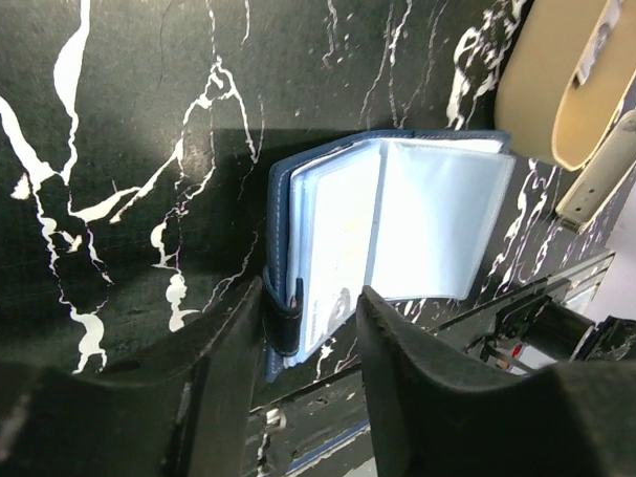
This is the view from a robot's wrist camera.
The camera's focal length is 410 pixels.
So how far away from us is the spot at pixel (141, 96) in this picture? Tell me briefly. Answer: In this image, the depth of the spot at pixel (141, 96) is roughly 12.8 centimetres.
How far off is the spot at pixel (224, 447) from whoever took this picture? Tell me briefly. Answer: The camera is separated from the spot at pixel (224, 447) by 9.3 centimetres.
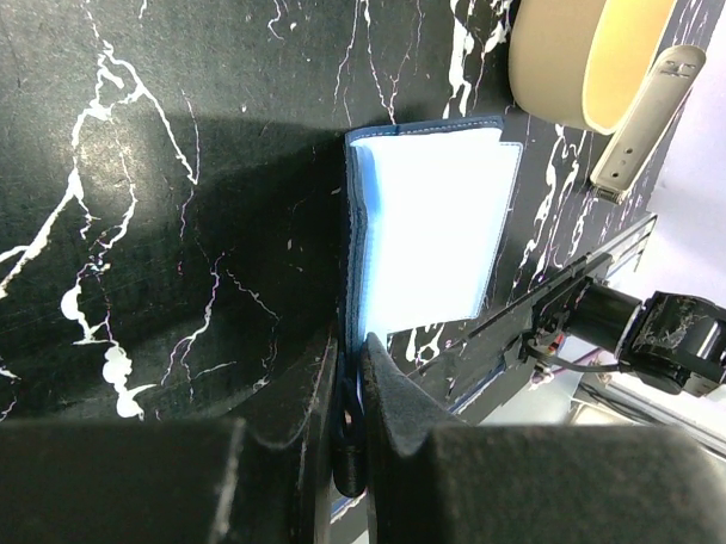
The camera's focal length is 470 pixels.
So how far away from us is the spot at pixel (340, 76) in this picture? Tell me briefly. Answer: In this image, the depth of the spot at pixel (340, 76) is roughly 16.3 centimetres.
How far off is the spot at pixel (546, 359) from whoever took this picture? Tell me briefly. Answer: The camera is separated from the spot at pixel (546, 359) by 42.3 centimetres.
